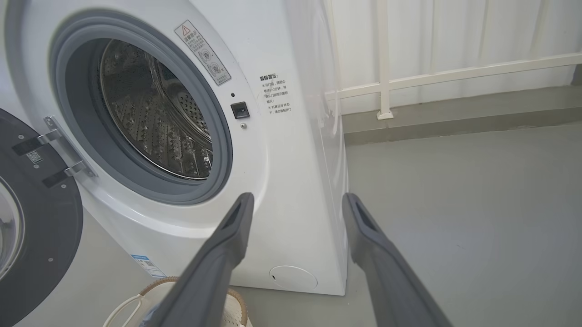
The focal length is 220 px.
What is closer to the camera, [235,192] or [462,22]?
[235,192]

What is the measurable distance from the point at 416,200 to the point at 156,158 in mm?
718

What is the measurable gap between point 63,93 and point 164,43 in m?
0.231

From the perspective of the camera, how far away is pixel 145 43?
0.262 meters

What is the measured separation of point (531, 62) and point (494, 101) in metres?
0.182

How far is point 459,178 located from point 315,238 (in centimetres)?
60.7

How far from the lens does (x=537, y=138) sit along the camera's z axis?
2.507ft

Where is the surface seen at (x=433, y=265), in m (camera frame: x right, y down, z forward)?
(0.328, 0.230, 0.492)

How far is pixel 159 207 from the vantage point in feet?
1.502

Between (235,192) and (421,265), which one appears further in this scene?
(421,265)

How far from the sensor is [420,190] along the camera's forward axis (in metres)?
0.699

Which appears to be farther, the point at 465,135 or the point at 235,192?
the point at 465,135

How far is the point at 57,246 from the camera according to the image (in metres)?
0.399

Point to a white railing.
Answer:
(454,73)

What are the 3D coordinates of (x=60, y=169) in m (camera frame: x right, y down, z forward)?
(-0.422, 0.010, 0.395)

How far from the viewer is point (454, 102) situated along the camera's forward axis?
3.131ft

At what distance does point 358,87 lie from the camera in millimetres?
924

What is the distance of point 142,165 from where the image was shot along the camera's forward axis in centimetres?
46.3
